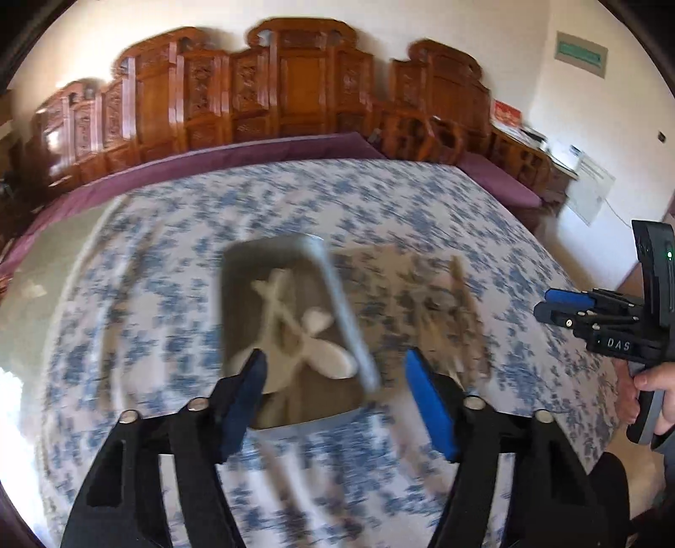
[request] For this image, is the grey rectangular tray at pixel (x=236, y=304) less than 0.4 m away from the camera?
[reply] Yep
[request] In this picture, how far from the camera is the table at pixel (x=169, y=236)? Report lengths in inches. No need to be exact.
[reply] 14 in
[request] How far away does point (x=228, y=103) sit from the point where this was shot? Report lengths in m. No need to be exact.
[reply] 0.88 m
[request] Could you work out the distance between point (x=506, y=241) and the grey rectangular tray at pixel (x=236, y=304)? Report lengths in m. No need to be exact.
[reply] 0.51 m
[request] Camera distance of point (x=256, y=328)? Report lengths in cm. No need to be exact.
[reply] 27 cm
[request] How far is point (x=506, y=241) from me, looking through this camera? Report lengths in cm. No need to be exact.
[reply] 45 cm
